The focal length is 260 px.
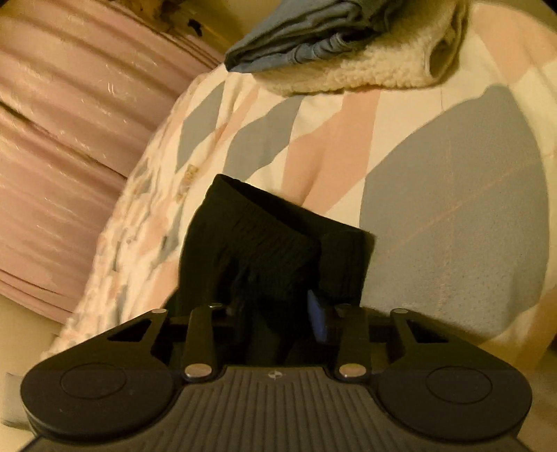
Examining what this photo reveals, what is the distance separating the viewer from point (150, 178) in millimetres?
827

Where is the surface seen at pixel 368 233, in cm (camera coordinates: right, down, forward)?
(5.1, -0.1, 14.0)

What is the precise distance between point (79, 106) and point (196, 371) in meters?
1.99

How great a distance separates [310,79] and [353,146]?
0.383 ft

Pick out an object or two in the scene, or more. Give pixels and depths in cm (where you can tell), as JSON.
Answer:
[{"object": "garment", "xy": [264, 239]}, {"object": "cream fleece", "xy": [376, 70], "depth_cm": 16.9}]

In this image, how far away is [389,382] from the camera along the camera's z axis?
5.0 centimetres

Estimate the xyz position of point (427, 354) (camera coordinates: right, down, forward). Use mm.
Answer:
(42, 33, 58)

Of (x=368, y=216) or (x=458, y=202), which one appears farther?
(x=368, y=216)

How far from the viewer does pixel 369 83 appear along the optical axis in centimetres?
19.3

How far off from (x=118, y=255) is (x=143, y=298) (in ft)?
1.48

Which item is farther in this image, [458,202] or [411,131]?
[411,131]

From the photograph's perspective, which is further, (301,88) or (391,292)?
(301,88)

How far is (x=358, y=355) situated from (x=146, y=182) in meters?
0.95

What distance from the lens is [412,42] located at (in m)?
0.14

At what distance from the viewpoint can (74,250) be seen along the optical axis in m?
1.56

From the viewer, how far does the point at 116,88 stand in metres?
1.31

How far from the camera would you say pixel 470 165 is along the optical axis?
0.10 meters

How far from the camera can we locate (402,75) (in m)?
0.15
